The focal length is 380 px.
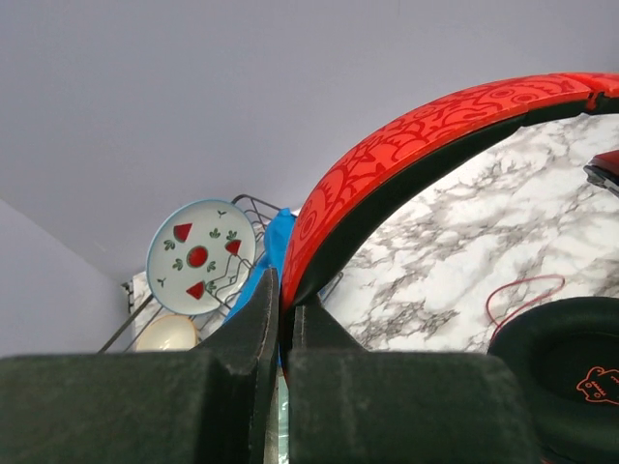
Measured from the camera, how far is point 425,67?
639 mm

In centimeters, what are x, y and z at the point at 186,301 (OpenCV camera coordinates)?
(-21.4, 11.0, 64.4)

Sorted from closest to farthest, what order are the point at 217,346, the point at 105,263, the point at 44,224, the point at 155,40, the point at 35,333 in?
the point at 217,346, the point at 155,40, the point at 35,333, the point at 44,224, the point at 105,263

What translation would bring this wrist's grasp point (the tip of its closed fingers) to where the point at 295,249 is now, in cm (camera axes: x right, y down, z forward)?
(0.1, -1.5, -3.5)

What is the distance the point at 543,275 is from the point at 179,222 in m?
0.596

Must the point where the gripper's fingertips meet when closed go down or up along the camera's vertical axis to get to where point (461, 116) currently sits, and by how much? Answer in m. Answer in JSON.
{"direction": "up", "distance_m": 0.049}

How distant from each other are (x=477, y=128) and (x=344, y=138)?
630 millimetres

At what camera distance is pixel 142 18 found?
0.458 meters

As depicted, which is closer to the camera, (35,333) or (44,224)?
(35,333)

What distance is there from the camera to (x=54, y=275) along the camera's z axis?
0.609 m

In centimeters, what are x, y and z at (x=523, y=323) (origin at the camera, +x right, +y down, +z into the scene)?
(10.5, 4.3, 18.7)

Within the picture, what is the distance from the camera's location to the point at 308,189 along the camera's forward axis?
775mm

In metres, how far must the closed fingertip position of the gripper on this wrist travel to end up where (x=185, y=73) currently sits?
0.476

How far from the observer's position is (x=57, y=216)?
2.048 ft

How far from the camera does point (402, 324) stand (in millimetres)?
620

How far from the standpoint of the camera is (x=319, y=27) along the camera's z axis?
532mm

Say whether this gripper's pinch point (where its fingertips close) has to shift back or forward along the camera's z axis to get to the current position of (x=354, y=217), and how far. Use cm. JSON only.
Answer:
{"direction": "back", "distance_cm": 4.6}

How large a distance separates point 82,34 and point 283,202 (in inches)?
17.01

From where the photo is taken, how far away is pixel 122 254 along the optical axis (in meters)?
0.741

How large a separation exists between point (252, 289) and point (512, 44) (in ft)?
2.021

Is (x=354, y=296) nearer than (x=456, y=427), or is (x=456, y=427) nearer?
(x=456, y=427)

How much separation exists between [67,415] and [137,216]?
71.7 centimetres

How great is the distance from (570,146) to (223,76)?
0.682 m

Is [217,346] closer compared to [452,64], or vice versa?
[217,346]

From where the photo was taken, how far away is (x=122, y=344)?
636 millimetres

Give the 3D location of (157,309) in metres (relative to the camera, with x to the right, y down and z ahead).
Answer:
(-0.273, 0.129, 0.665)

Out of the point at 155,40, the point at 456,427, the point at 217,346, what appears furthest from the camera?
the point at 155,40
